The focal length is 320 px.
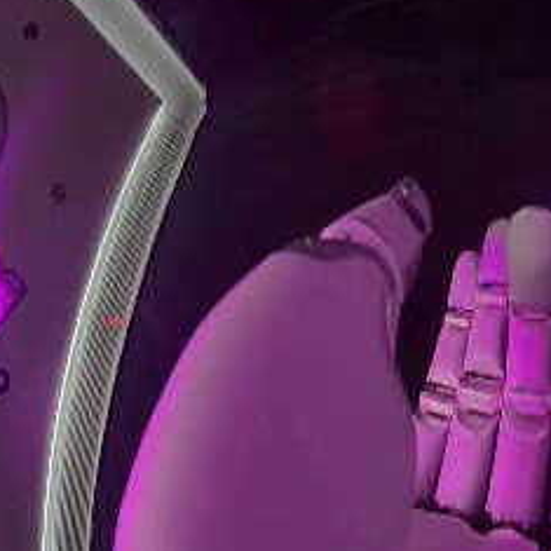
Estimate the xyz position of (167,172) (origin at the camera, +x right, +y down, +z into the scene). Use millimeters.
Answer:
(-568, -424, 1620)

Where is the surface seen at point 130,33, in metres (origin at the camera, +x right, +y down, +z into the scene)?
(-0.845, -1.033, 1.528)

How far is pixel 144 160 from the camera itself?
5.143 feet

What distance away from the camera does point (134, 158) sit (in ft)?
5.16

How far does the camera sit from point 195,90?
1824 mm

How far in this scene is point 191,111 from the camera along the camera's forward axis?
1786 millimetres

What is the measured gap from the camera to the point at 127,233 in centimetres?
145.8

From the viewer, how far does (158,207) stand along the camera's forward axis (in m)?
1.56

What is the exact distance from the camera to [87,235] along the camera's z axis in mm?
1382

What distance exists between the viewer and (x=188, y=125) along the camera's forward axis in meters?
1.75

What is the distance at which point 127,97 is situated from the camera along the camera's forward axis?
1553 millimetres

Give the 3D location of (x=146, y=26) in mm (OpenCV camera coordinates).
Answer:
(-782, -1097, 1584)
